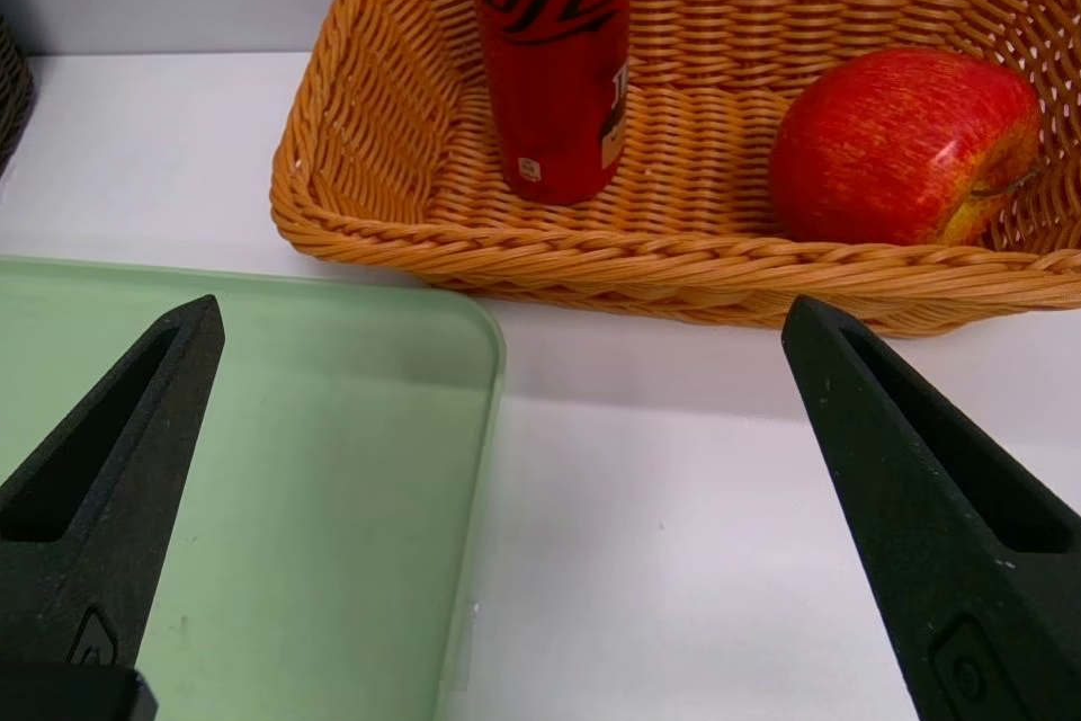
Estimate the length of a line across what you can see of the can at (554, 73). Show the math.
Actual size ≈ 5.7 cm
Edge pixels: (485, 73), (627, 73)
Apparent size = 627 - 485 = 142 px
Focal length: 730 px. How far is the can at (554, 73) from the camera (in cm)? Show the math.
Distance = focal length · actual size / apparent size = 730 · 5.7 / 142 = 29.3 cm
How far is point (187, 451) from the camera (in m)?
0.104
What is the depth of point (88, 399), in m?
0.091
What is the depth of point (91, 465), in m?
0.085
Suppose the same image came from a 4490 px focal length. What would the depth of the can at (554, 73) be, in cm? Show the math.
Distance = focal length · actual size / apparent size = 4490 · 5.7 / 142 = 180.2 cm
